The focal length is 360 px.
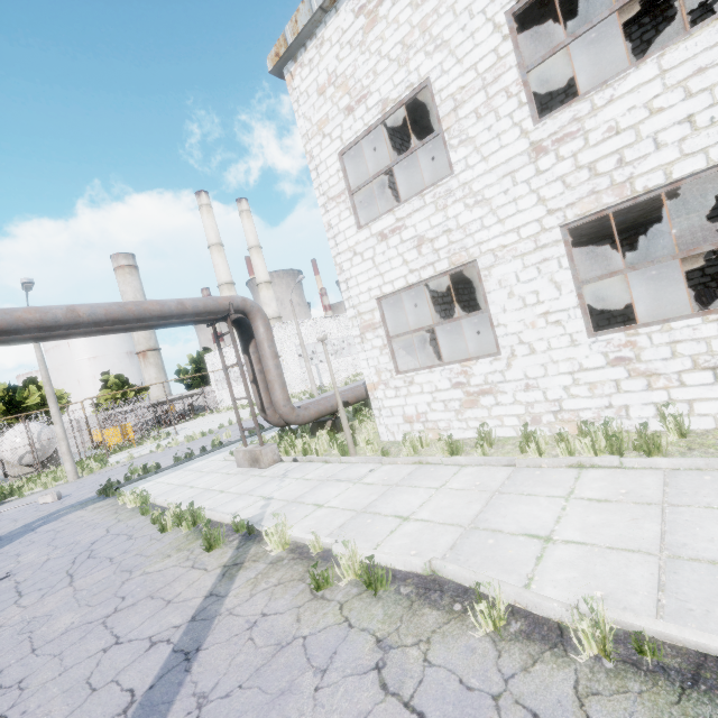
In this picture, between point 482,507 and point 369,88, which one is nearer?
point 482,507

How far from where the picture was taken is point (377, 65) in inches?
328

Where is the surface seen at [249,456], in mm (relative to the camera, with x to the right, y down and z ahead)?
(-3413, 3028, 11203)

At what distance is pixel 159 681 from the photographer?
350cm

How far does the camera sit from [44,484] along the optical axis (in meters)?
18.5

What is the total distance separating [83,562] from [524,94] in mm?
12261

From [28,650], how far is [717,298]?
14.7 m

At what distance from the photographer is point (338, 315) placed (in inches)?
1722

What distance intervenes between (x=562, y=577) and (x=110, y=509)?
39.8ft

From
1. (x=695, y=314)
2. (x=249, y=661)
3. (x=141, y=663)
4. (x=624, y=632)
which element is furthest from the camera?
(x=695, y=314)

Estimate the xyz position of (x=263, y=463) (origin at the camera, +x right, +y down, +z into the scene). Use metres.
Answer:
(-2.87, 3.14, 10.76)

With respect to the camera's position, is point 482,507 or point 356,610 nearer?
point 356,610

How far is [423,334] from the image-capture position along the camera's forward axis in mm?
12508

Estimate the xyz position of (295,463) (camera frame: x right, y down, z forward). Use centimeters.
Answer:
(-183, 303, 1038)

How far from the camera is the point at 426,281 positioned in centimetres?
855

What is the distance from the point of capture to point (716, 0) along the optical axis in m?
10.8

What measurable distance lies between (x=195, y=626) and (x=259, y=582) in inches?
32.7

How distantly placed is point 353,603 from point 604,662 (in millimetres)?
2283

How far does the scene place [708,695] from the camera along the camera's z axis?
221 centimetres

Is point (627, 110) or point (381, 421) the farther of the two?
point (381, 421)

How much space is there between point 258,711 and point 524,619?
2.33 meters

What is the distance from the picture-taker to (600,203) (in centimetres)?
611

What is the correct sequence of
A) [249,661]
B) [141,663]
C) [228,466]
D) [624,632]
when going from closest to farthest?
[624,632], [249,661], [141,663], [228,466]
